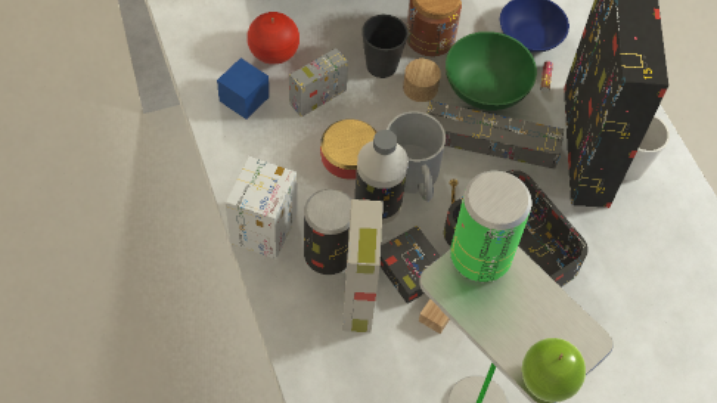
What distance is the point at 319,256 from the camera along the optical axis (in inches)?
54.96

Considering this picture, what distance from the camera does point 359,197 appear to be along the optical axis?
1451 millimetres

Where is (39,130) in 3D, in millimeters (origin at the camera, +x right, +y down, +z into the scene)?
(-765, -170, 2608)

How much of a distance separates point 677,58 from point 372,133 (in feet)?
5.101

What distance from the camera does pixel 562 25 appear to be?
1649mm

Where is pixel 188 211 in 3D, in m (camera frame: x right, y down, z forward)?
(-0.394, 0.023, 2.514)

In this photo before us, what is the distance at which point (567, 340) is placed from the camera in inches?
43.05

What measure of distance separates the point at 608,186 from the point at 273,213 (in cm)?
46.3

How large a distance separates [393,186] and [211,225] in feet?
3.815

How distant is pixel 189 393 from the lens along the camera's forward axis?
2.295m

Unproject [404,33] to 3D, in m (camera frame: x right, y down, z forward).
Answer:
(0.068, -0.245, 1.563)

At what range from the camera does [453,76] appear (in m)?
1.595

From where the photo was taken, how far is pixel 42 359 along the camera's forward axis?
232.0 centimetres

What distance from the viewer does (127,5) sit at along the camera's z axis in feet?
7.560

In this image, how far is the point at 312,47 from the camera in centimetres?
163.4
